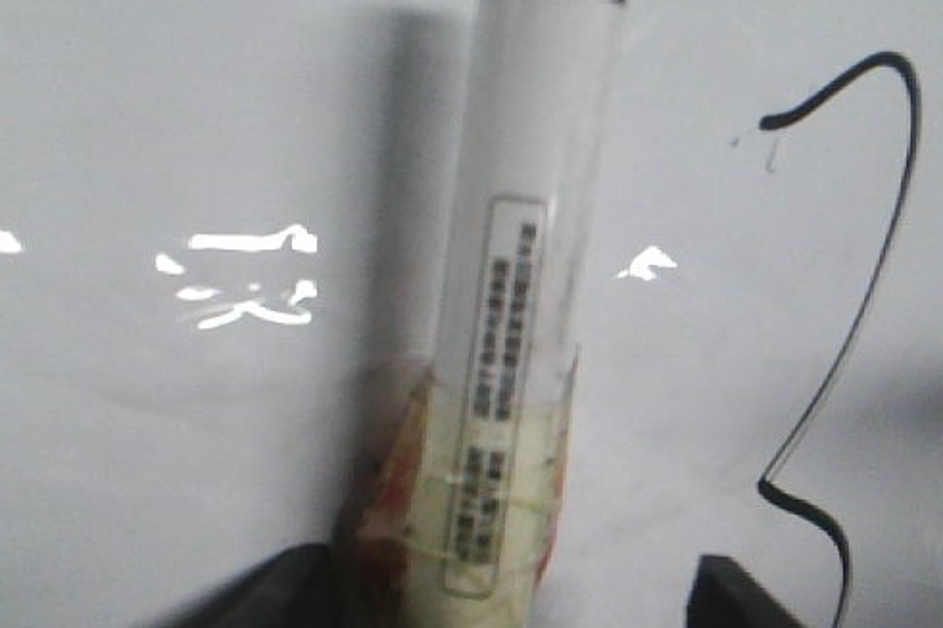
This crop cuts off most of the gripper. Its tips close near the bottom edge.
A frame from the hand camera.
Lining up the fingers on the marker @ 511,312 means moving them 0.0 cm to the right and 4.2 cm up.
